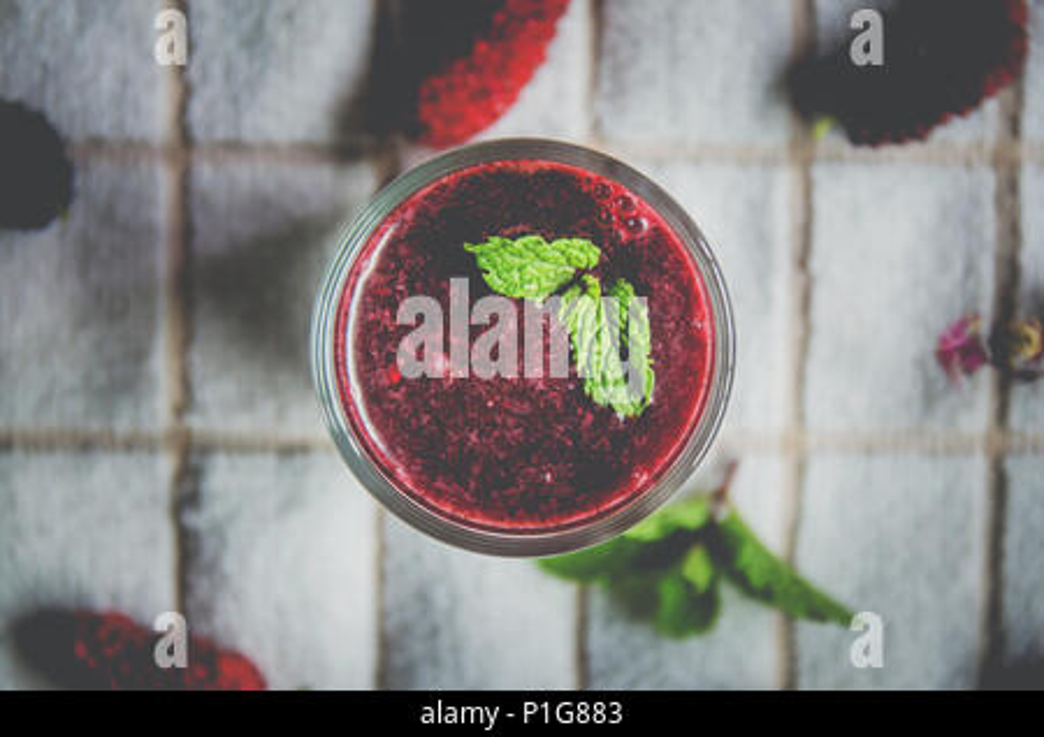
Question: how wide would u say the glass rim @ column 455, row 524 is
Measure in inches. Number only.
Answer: 3.3

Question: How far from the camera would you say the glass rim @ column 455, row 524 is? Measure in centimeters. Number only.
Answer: 27.1

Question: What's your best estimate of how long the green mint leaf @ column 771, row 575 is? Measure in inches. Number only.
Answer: 1.4

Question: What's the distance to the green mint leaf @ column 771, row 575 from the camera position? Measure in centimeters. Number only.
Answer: 30.4

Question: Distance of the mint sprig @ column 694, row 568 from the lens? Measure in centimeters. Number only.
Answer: 30.2

